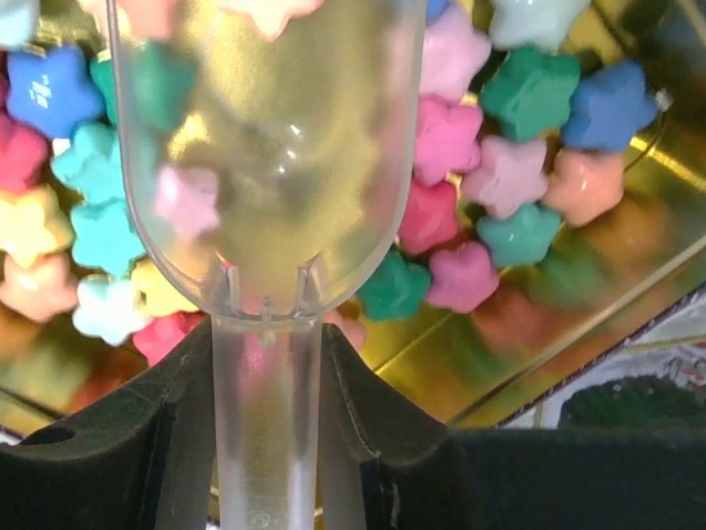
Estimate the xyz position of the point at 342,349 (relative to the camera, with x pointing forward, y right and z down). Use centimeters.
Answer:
(12.1, -0.3, 1.8)

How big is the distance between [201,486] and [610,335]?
0.107 metres

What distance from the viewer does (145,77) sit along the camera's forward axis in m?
0.101

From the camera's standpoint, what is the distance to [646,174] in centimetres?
16.6

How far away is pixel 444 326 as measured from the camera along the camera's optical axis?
19.3 centimetres

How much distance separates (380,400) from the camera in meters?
0.092

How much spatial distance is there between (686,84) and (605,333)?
2.55 inches

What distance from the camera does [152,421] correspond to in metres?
0.077

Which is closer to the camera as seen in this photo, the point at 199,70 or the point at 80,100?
the point at 199,70

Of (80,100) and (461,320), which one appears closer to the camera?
(80,100)

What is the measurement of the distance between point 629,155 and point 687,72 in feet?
0.094

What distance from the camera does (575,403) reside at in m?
0.215

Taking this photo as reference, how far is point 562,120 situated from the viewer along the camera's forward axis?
14.8 cm

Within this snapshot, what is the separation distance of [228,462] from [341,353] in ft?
0.128

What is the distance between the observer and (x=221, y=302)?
11.5 centimetres

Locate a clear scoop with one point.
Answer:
(269,153)

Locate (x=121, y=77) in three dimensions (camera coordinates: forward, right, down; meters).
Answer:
(0.103, -0.045, -0.036)

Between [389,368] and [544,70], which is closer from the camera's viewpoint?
[544,70]
